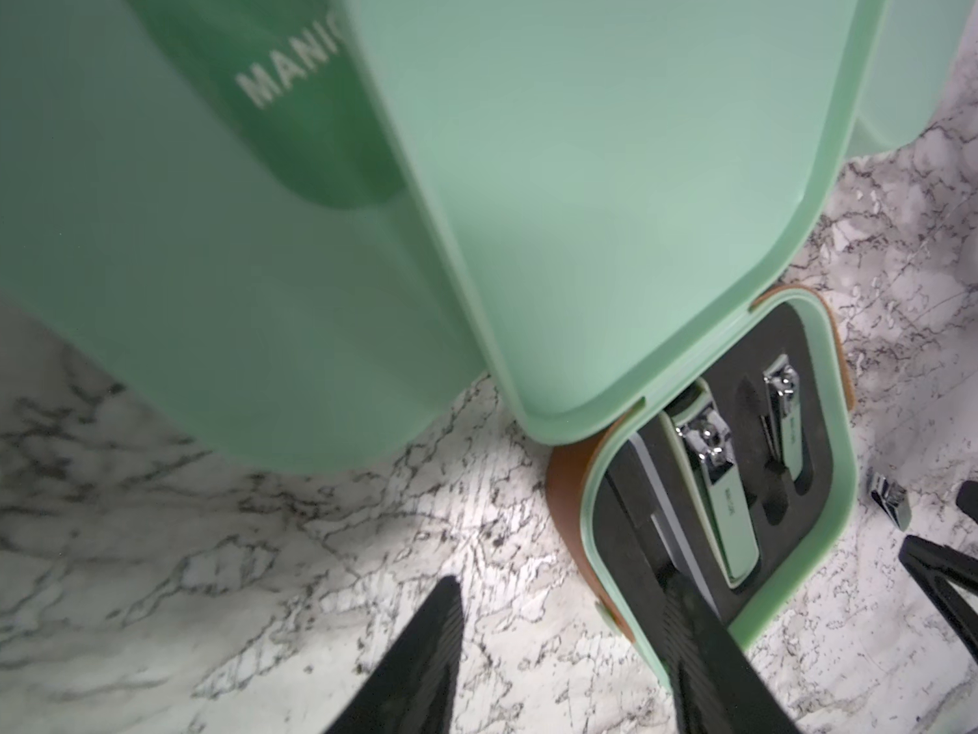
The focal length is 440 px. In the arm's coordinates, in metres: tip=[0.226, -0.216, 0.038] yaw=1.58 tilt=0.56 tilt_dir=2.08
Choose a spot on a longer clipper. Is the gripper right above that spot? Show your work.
Longer clipper: at (722, 500)
Spot straight below the gripper: (503, 526)
Error right in the picture ~ 0.068 m
Error up in the picture ~ -0.004 m
Picture right, in the arm's axes = (cos(yaw), sin(yaw)) = (cos(1.58), sin(1.58)) = (-0.009, 1.000)
Picture up, in the arm's axes = (-sin(yaw), cos(yaw)) = (-1.000, -0.009)
Move = error right * picture right + error up * picture up = 0.068 * (-0.009, 1.000) + (-0.004) * (-1.000, -0.009) = (0.003, 0.068) m
Target = tip + move = (0.226, -0.216) + (0.003, 0.068) = (0.229, -0.148) m
Distance to move = sqrt(0.003**2 + 0.068**2) = 0.068 m
Lined up (within 0.02 m)? 0.068 >= 0.02, so no
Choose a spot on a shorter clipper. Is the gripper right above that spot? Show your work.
Shorter clipper: at (785, 419)
Spot straight below the gripper: (503, 526)
Error right in the picture ~ 0.096 m
Error up in the picture ~ 0.017 m
Picture right, in the arm's axes = (cos(yaw), sin(yaw)) = (cos(1.58), sin(1.58)) = (-0.009, 1.000)
Picture up, in the arm's axes = (-sin(yaw), cos(yaw)) = (-1.000, -0.009)
Move = error right * picture right + error up * picture up = 0.096 * (-0.009, 1.000) + 0.017 * (-1.000, -0.009) = (-0.018, 0.096) m
Target = tip + move = (0.226, -0.216) + (-0.018, 0.096) = (0.208, -0.120) m
Distance to move = sqrt((-0.018)**2 + 0.096**2) = 0.098 m
Lined up (within 0.02 m)? 0.098 >= 0.02, so no
